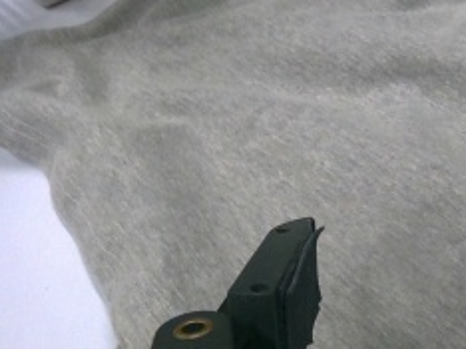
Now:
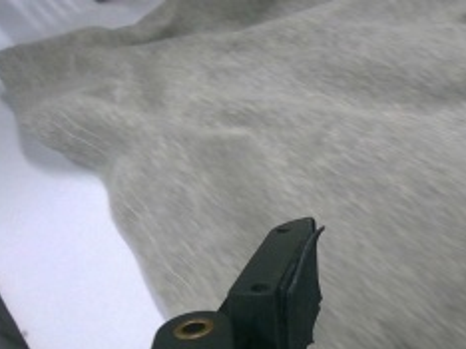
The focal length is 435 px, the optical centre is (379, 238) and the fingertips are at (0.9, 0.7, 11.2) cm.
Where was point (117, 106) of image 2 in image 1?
[56, 99]
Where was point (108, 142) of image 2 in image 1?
[47, 135]
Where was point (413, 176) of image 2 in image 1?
[335, 151]
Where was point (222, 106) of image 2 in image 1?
[161, 97]
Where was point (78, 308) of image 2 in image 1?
[18, 291]
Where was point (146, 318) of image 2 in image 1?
[82, 296]
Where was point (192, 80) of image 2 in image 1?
[133, 74]
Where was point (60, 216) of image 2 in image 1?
[2, 208]
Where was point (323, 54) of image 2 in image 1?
[260, 45]
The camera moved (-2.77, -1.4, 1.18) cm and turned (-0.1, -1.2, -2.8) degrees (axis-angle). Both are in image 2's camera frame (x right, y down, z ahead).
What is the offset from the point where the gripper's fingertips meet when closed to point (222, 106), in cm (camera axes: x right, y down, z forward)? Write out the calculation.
In image 1: (161, 97)
Lens distortion: small
With the camera's turn undone = (161, 97) rotated by (0.1, 1.2, 2.8) degrees = (179, 87)
Shift in x = 179 − 222 = -43 px
Pixels from centre = 179 − 379 = -200 px
Depth = (focal length × move right − pixels from centre × move ahead) / shift = (435 × (-2.77) − (-200) × 1.18) / (-43) = (-1204.95 − (-236)) / (-43) = -968.95 / (-43) = 22.5 cm
Right of the camera ≈ -8.2 cm
Down from the camera ≈ -6.9 cm
Offset = (right, down, depth) − fingertips = (-8.2, -6.9, 22.5) − (0.9, 0.7, 11.2) = (-9.1, -7.6, 11.3) cm
If I closed now, would that point be between the fingertips? no
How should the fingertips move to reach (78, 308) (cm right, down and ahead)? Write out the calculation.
In image 1: (18, 291)
Lens distortion: small
With the camera's turn undone = (18, 291) rotated by (0.1, 1.2, 2.8) degrees = (31, 272)
Shift in x = 31 − 78 = -47 px
Pixels from centre = 31 − 379 = -348 px
Depth = (focal length × move right − pixels from centre × move ahead) / shift = (435 × (-2.77) − (-348) × 1.18) / (-47) = (-1204.95 − (-410.64)) / (-47) = -794.31 / (-47) = 16.9 cm
Right of the camera ≈ -11.9 cm
Down from the camera ≈ 2.7 cm
Offset = (right, down, depth) − fingertips = (-11.9, 2.7, 16.9) − (0.9, 0.7, 11.2) = (-12.8, 2.0, 5.7) cm
If I closed now, would that point be between the fingertips? no
